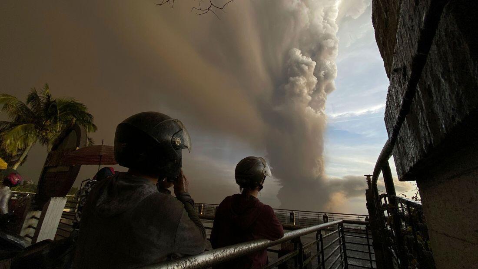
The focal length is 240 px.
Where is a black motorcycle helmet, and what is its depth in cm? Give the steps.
Location: (152, 144)
Endpoints: (114, 134), (189, 150)
Size in pixels = sqrt((189 - 114)^2 + (150 - 134)^2) = 77 px
Real size: about 32.0 cm
Depth = focal length * real size / size in pixels = 240 * 32.0 / 77 = 99.7 cm
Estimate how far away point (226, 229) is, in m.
1.382
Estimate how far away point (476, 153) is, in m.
0.688
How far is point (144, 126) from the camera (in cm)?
103.1
